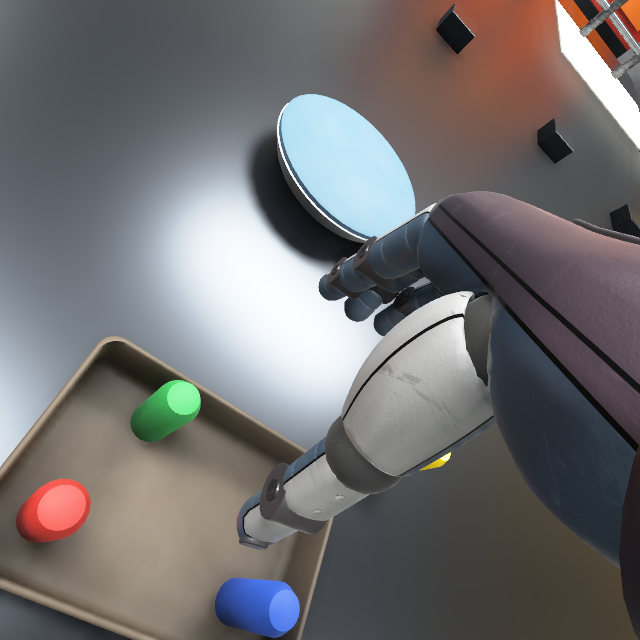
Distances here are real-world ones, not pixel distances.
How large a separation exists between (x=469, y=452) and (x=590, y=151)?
1.083 metres

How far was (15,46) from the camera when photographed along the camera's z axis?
0.294m

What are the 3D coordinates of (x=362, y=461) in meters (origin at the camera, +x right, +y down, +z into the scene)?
(0.009, 0.029, 0.091)

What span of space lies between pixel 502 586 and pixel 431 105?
0.614 metres

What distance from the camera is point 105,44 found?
0.340 metres

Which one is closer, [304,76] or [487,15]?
[304,76]

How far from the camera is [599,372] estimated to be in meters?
0.053

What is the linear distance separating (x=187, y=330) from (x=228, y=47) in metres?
0.304

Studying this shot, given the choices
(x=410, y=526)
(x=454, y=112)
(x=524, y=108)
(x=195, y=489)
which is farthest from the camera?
(x=524, y=108)

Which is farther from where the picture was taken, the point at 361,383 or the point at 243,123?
the point at 243,123

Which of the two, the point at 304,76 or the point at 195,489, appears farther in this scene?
the point at 304,76

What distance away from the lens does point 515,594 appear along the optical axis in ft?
1.205

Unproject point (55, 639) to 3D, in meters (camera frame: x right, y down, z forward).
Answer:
(-0.115, 0.139, 0.193)

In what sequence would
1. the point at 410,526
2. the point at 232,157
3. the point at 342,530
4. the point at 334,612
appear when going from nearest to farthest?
the point at 334,612, the point at 342,530, the point at 410,526, the point at 232,157

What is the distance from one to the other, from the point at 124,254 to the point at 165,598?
196 millimetres

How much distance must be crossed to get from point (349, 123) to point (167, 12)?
18.8cm

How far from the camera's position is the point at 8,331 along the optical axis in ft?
0.749

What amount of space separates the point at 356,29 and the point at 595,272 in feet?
2.219

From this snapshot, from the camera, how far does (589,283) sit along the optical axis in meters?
0.060

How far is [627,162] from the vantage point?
1380mm

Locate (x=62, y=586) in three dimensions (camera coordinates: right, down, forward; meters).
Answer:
(-0.115, 0.120, 0.199)

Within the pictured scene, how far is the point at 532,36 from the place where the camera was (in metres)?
1.281

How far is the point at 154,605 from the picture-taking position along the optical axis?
217 mm
